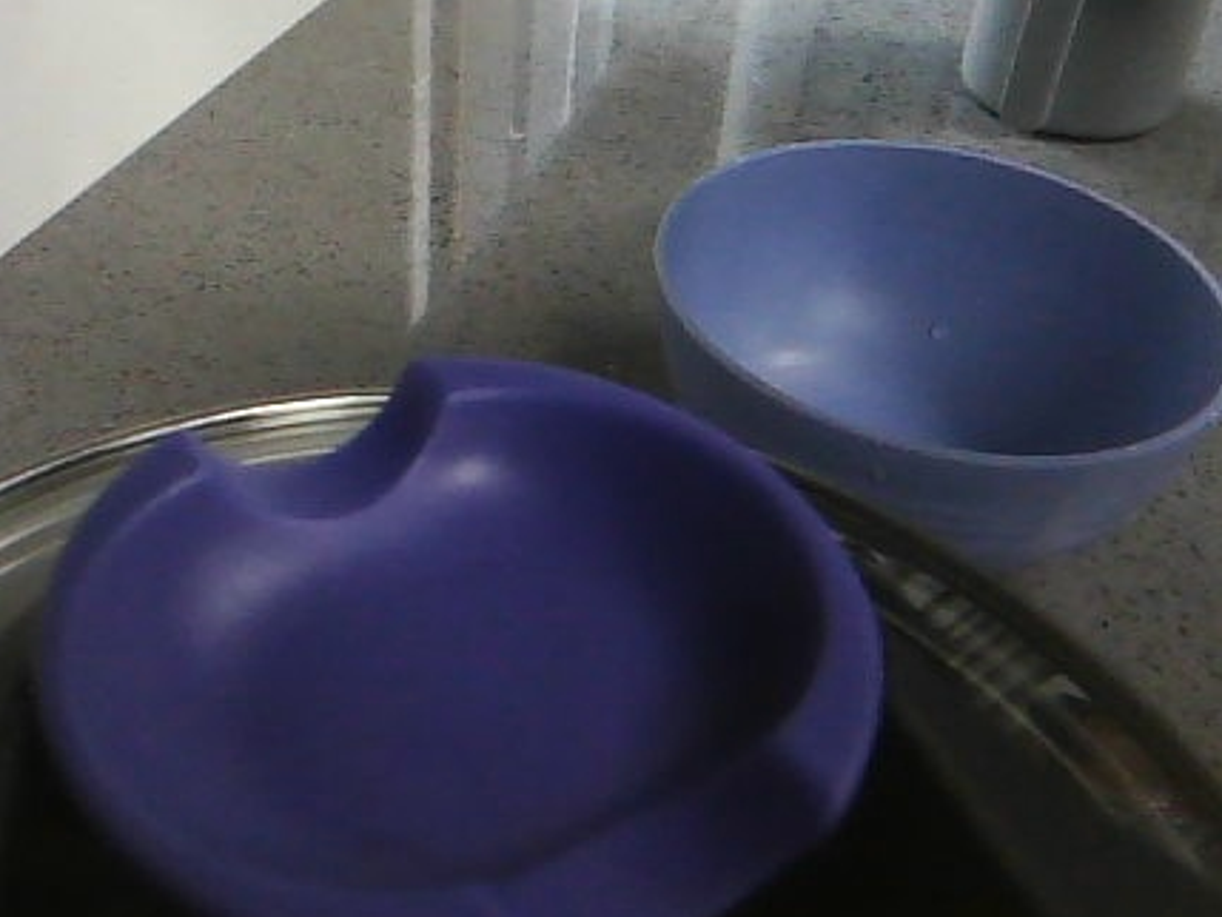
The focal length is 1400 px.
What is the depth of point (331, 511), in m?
0.12
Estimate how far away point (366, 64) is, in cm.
61.2
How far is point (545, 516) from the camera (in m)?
0.12
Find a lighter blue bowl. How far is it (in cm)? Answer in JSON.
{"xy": [944, 331], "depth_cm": 43.0}
